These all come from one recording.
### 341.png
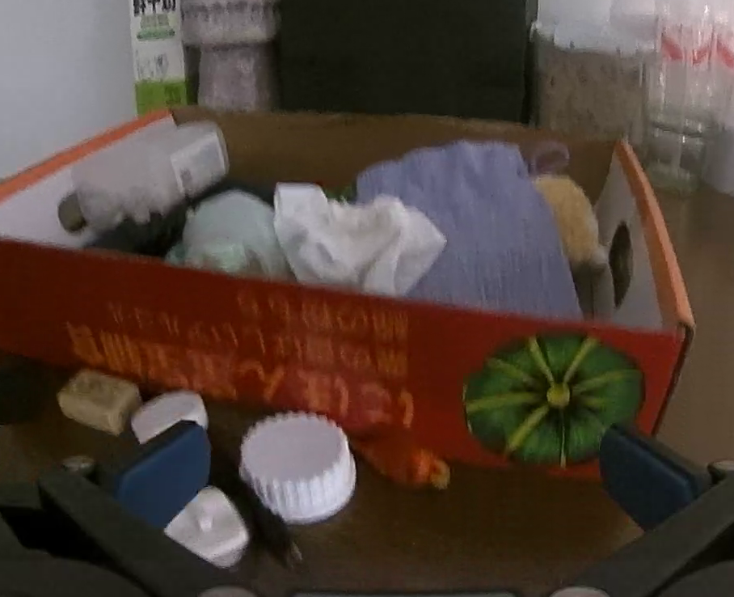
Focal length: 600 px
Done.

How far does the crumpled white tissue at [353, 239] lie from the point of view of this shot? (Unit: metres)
0.26

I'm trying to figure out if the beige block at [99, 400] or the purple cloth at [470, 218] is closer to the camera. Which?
beige block

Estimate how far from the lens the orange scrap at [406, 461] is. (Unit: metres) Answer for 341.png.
0.21

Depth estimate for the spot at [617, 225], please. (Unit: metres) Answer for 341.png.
0.30

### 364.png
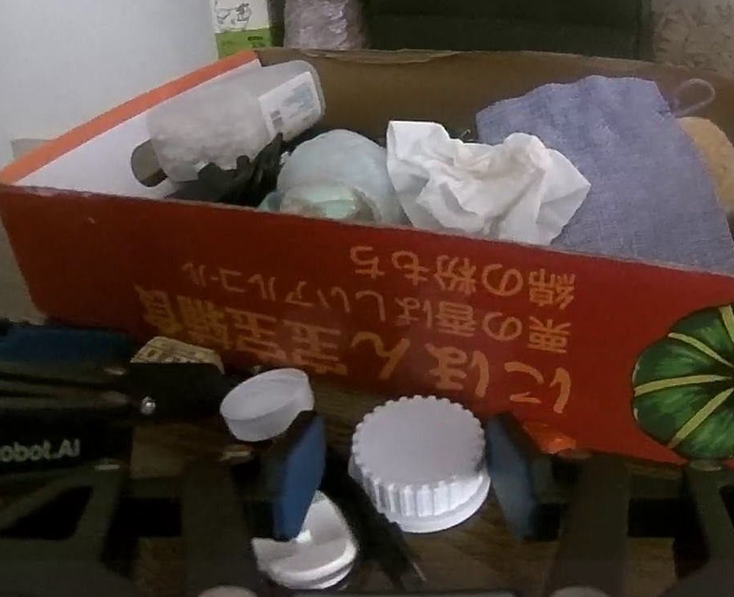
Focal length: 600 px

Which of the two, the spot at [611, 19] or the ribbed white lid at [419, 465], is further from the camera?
spot at [611, 19]

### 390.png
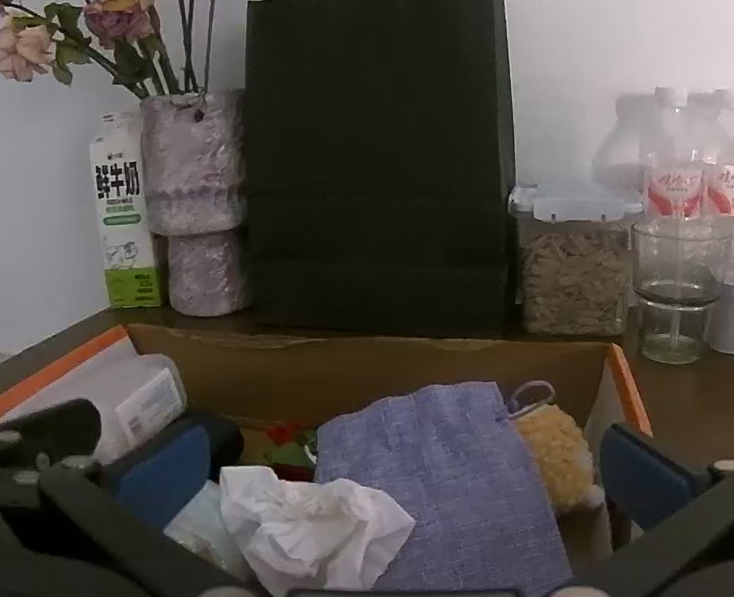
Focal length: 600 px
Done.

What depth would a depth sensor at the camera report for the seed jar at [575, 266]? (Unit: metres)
0.51

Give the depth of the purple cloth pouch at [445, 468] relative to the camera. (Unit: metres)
0.25

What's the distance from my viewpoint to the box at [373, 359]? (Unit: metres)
0.36

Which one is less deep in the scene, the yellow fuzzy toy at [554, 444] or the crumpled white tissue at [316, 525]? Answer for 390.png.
crumpled white tissue

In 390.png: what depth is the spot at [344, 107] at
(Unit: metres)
0.53

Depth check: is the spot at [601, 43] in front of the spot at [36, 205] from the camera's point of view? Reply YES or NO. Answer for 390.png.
YES

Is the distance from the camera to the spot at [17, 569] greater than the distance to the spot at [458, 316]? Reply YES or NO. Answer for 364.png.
NO

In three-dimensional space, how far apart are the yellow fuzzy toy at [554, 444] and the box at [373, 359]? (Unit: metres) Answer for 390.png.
0.13

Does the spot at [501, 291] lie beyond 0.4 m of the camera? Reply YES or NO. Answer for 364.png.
NO

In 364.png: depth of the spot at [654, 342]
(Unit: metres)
0.14

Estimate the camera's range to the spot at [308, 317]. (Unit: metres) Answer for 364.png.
0.18

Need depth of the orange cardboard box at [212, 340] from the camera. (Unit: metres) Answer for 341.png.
0.22

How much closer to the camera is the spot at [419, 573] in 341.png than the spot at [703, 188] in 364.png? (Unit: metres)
0.03

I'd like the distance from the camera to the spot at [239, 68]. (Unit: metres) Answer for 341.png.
0.64

